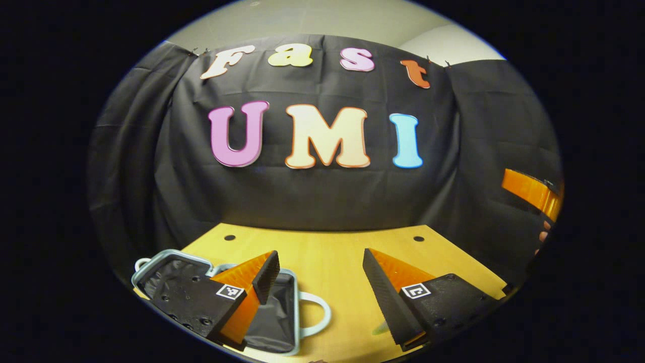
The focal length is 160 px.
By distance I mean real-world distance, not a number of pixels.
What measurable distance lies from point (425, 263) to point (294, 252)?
1.651 ft

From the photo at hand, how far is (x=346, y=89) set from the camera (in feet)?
1.951

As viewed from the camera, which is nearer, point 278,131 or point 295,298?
point 295,298

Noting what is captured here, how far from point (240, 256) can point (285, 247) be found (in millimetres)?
187

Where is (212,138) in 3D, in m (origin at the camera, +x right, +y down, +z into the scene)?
(-0.505, -0.242, 0.591)

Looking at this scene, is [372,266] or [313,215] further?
[313,215]

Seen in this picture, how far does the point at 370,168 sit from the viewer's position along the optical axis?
2.188 ft

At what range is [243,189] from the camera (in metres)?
0.669

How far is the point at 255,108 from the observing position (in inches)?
22.54

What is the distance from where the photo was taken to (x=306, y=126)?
24.14 inches

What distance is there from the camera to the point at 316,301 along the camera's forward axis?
0.962 ft

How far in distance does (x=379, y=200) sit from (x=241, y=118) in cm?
74.5

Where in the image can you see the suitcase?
[272,322]

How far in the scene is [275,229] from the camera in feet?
2.404

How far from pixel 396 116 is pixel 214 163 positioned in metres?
0.867

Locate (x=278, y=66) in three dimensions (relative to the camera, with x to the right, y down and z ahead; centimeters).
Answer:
(-20.6, -63.2, 54.7)

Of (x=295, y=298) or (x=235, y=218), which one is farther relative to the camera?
(x=235, y=218)

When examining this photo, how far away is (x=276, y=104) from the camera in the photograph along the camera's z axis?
0.593m
